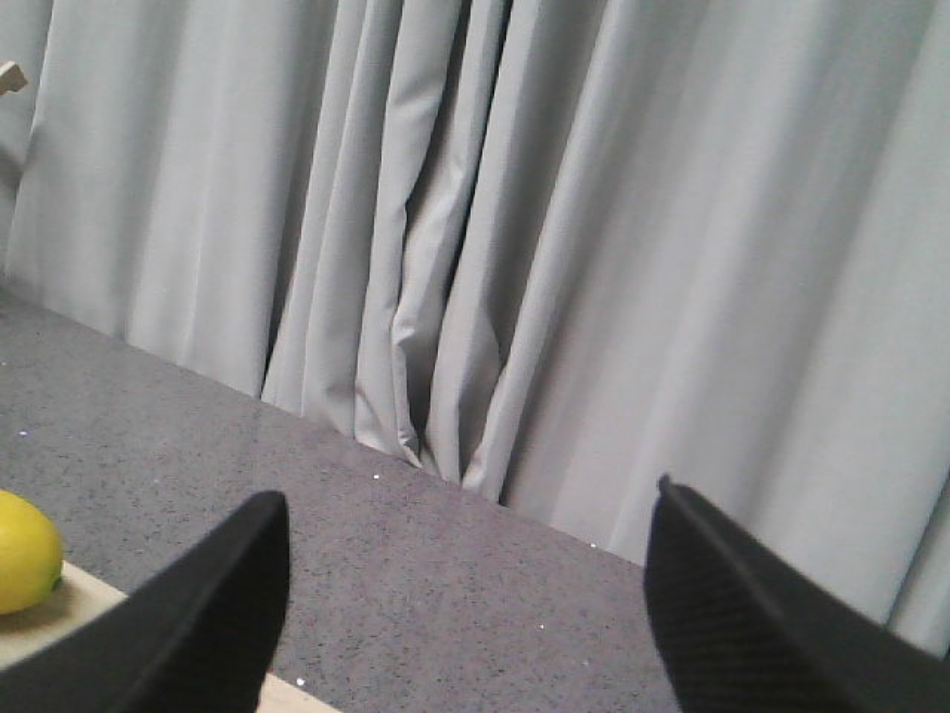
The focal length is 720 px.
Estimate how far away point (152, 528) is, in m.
0.545
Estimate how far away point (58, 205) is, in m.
0.837
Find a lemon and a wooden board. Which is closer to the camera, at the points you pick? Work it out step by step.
Lemon: pixel (31, 545), depth ≈ 39.1 cm
Wooden board: pixel (83, 594), depth ≈ 43.5 cm
Depths: 39.1 < 43.5
Closer to the camera: lemon
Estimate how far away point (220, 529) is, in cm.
9.7
